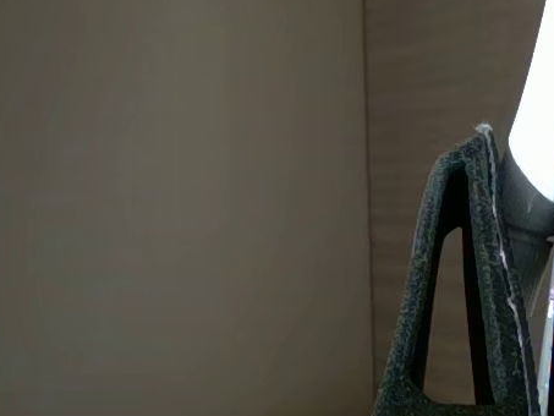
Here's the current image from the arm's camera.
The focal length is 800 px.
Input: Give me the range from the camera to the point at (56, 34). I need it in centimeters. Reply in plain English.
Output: Relative to the camera, the point at (56, 34) sits at a depth of 34.5 cm.
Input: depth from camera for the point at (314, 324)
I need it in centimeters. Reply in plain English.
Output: Looking through the camera, the point at (314, 324) is about 38.7 cm away.
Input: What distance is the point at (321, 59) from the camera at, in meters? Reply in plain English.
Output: The distance between the lens and the point at (321, 59) is 0.406 m.
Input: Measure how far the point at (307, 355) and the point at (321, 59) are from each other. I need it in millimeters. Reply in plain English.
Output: Between the point at (307, 355) and the point at (321, 59), the distance is 147 mm.
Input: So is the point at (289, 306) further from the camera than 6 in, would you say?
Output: Yep
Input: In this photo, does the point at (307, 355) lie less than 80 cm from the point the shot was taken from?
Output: Yep
